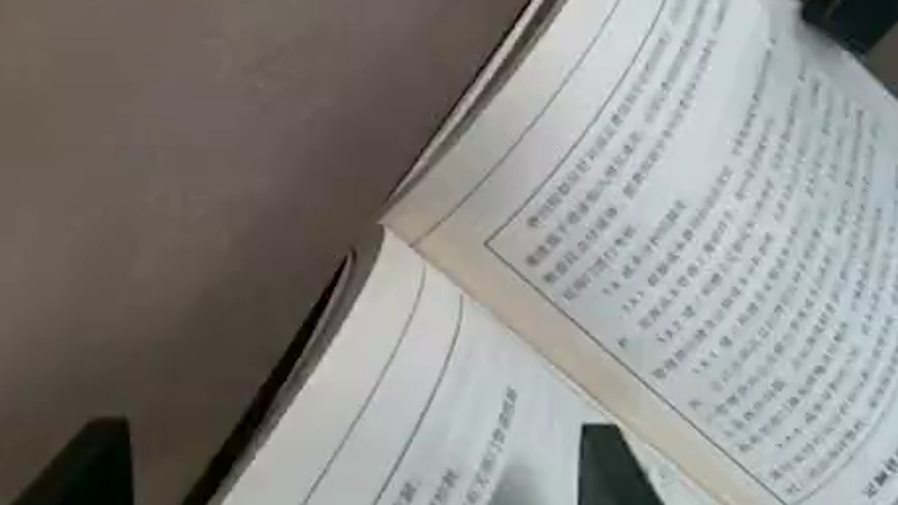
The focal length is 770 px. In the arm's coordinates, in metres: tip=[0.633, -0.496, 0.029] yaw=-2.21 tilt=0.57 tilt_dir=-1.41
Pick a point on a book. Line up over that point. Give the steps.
Book: pixel (714, 234)
Spot straight below the gripper: (360, 435)
Offset right in the picture ≈ 0.097 m
Offset up in the picture ≈ 0.049 m
Picture right, in the arm's axes = (cos(yaw), sin(yaw)) = (cos(-2.21), sin(-2.21)) = (-0.597, -0.803)
Picture up, in the arm's axes = (-sin(yaw), cos(yaw)) = (0.803, -0.597)
Move = offset right * picture right + offset up * picture up = 0.097 * (-0.597, -0.803) + 0.049 * (0.803, -0.597) = (-0.019, -0.107) m
Target = tip + move = (0.633, -0.496) + (-0.019, -0.107) = (0.614, -0.603) m
Length of the move = sqrt((-0.019)^2 + (-0.107)^2) = 0.109 m
Lined up already (within 0.02 m)? 0.109 >= 0.02, so no
